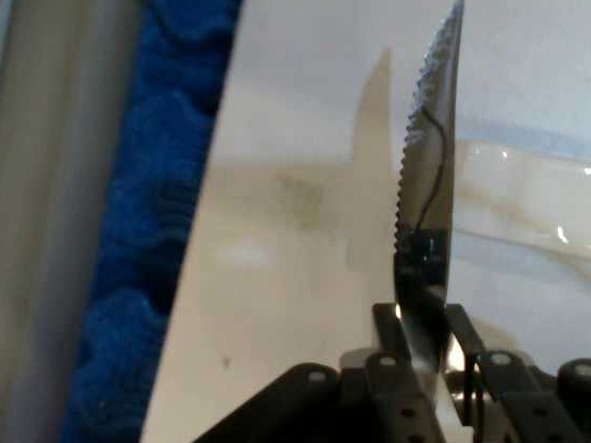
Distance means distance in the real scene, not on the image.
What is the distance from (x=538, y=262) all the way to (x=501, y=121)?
0.174 feet

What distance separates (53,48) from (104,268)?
0.542ft

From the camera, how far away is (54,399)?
0.550m

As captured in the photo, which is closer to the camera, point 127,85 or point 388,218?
point 388,218

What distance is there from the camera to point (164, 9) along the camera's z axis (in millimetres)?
440

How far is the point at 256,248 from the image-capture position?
0.253 meters

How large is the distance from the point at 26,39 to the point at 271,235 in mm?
302

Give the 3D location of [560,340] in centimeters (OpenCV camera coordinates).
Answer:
(9.7, 4.4, 23.6)

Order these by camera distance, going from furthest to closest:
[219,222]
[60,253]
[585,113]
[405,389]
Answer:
1. [60,253]
2. [219,222]
3. [585,113]
4. [405,389]

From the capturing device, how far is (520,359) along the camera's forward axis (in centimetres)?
13.8

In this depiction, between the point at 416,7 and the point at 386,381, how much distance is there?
0.509ft

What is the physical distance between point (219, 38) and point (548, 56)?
0.821 ft

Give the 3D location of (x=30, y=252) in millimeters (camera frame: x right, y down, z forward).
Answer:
(-209, 25, 514)

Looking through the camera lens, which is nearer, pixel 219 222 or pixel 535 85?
pixel 535 85

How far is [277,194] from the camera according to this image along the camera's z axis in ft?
0.818

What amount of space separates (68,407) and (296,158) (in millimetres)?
355

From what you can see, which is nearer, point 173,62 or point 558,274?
point 558,274

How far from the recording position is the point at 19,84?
18.52 inches

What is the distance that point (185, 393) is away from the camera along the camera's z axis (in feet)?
0.867

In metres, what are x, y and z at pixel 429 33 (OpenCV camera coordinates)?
(0.048, -0.068, 0.234)

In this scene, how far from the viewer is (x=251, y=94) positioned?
24.7cm

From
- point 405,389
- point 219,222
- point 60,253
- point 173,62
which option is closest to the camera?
point 405,389

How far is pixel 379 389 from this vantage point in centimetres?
12.1
